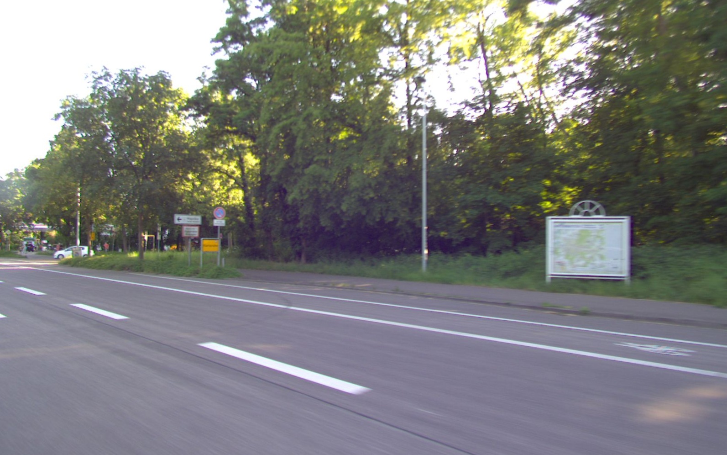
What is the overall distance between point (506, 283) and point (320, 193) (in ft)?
28.9

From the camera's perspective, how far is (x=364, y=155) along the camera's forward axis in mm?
21455

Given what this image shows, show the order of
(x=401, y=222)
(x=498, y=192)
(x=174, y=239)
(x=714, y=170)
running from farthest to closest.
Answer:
(x=174, y=239)
(x=401, y=222)
(x=498, y=192)
(x=714, y=170)

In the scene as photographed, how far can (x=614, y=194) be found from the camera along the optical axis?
69.4 ft

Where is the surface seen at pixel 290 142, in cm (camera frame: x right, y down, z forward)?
(-367, -412, 2262)

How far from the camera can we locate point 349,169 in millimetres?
22327

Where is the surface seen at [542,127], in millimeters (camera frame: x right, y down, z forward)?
(7535, -4127, 19946)

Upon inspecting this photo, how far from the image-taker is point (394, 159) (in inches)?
918

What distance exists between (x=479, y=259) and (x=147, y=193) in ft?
55.5

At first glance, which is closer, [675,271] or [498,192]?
[675,271]

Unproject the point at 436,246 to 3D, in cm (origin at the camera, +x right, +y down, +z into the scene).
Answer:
(383, 98, 2439)

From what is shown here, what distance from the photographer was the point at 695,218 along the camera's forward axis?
59.5ft

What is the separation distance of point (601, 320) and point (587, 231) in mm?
5969

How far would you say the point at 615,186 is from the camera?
2172cm

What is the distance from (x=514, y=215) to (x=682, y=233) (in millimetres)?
7368

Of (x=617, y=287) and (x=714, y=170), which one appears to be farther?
(x=714, y=170)

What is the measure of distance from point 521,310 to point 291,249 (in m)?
21.2

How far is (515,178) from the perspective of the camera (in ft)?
70.0

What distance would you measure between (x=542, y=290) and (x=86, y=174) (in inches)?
925

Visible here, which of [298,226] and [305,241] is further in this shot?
[305,241]

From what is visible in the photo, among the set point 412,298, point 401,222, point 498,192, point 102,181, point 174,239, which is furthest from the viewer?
point 174,239

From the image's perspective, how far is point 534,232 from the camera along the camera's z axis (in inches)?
930

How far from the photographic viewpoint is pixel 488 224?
85.9 feet
